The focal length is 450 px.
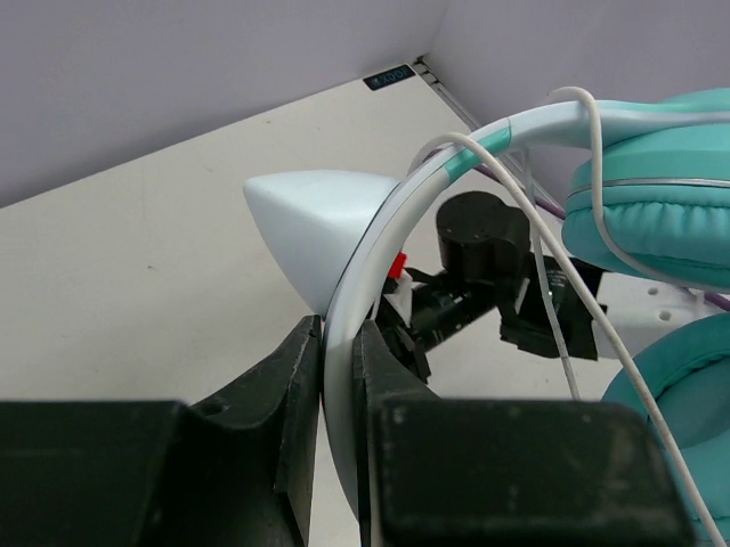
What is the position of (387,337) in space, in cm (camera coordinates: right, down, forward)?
(2.5, 4.8, 35.8)

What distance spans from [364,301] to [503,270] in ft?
0.86

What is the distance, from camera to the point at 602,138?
136 millimetres

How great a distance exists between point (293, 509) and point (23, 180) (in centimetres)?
66.9

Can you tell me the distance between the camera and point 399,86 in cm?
82.6

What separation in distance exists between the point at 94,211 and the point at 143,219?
0.208ft

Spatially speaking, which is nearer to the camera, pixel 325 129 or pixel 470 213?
pixel 470 213

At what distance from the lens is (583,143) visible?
0.447 feet

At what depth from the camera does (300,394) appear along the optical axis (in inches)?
3.58

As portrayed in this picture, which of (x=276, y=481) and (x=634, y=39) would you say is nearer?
(x=276, y=481)

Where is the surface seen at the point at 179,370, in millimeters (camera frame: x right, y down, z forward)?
(-211, 111, 532)

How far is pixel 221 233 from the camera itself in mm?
622

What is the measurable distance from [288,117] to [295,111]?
0.071 feet

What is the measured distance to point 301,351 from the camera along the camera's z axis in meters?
0.11

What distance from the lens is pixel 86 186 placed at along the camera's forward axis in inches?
23.94

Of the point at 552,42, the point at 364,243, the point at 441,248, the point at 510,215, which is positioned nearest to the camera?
the point at 364,243

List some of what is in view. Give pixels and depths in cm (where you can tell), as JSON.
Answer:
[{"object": "cups", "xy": [662, 217], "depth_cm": 12.6}, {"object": "headband", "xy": [388, 228], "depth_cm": 12.7}, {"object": "thin pale cord", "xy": [589, 301]}]

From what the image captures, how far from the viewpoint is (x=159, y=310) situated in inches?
21.95
